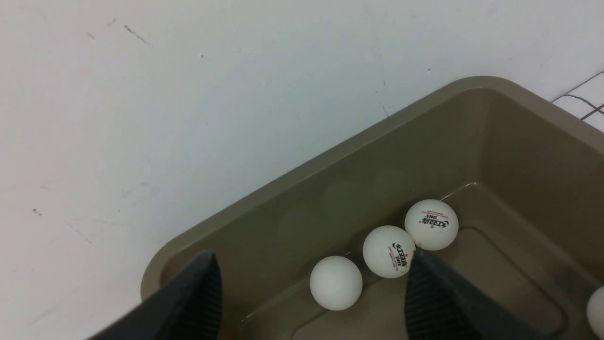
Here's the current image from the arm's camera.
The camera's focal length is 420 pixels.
Q: width of the table tennis ball located at (336,279) (meters)? Roughly is fine. Just the number.
A: 0.04
